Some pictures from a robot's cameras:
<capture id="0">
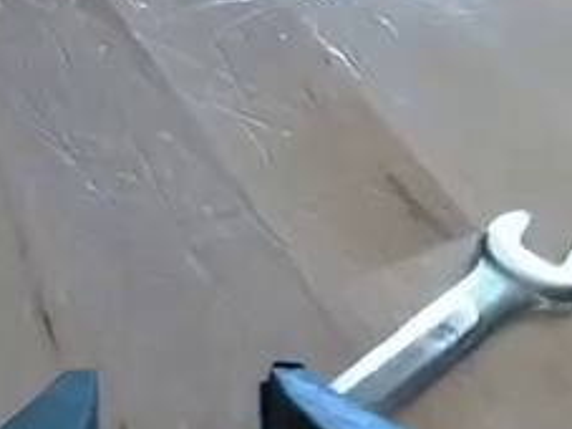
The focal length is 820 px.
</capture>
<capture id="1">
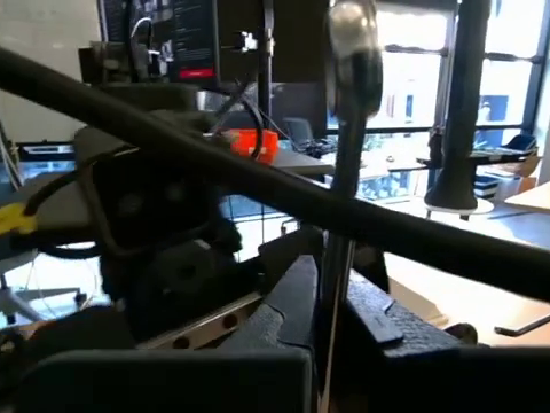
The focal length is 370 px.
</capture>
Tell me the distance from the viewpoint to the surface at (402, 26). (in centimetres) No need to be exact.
348

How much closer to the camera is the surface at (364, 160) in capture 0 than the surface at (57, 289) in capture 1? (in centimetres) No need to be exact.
196

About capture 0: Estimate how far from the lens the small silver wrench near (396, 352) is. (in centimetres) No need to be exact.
15

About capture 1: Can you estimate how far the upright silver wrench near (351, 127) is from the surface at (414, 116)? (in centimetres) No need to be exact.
398

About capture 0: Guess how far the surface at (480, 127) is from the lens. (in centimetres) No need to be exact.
21

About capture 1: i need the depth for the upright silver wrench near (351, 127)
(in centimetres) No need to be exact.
7

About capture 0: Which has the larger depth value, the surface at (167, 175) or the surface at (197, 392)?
surface at (167, 175)

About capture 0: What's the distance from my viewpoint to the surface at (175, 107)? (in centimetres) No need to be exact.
18

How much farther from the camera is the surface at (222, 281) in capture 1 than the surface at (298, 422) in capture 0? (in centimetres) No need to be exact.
6

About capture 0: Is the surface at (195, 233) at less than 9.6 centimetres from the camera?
no

